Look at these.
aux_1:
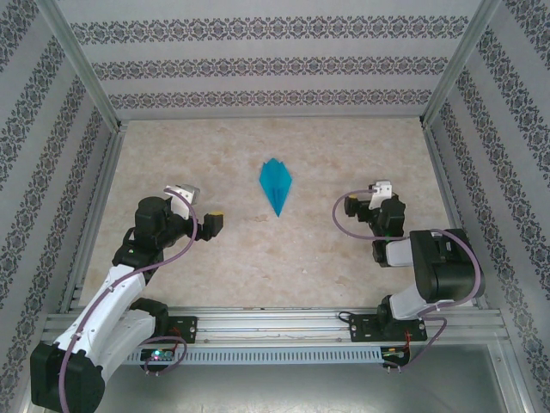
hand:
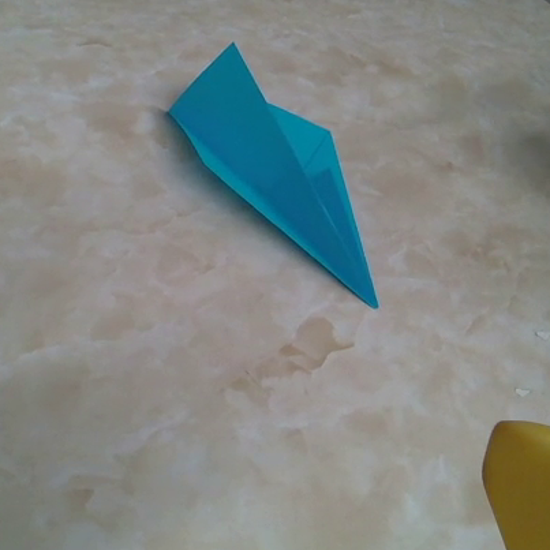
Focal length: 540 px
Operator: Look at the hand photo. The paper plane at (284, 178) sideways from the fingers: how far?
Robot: Right 4 centimetres.
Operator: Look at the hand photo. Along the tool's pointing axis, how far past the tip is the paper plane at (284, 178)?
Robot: 26 centimetres.
